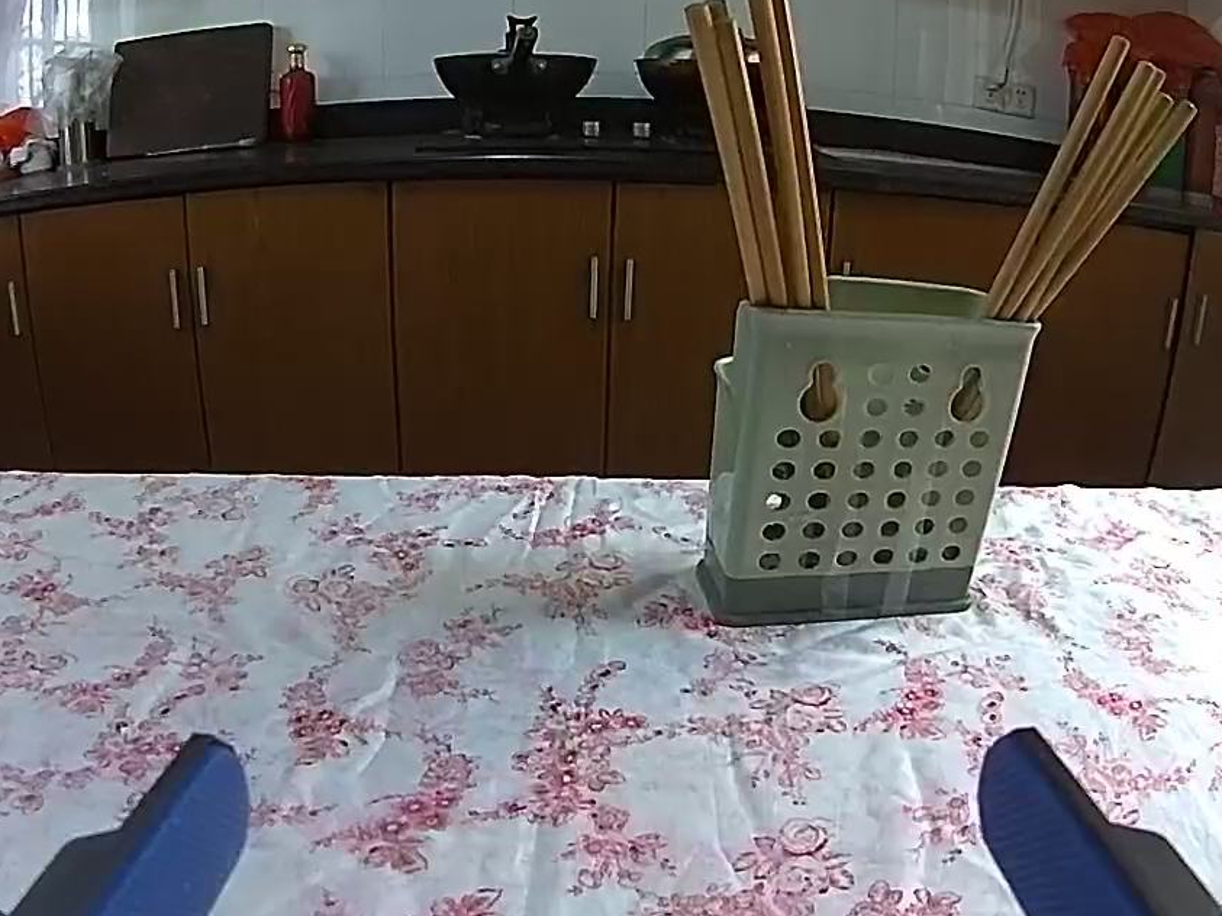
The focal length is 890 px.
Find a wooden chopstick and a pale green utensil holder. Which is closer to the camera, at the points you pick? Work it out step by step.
Wooden chopstick: pixel (697, 13), depth ≈ 24.7 cm
Pale green utensil holder: pixel (858, 510), depth ≈ 37.7 cm
Compare the depths: 24.7 < 37.7
Closer to the camera: wooden chopstick
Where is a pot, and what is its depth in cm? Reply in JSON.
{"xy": [513, 84], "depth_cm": 150.6}
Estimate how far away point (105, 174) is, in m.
1.512
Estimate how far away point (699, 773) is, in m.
0.301
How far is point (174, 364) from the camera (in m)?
1.508
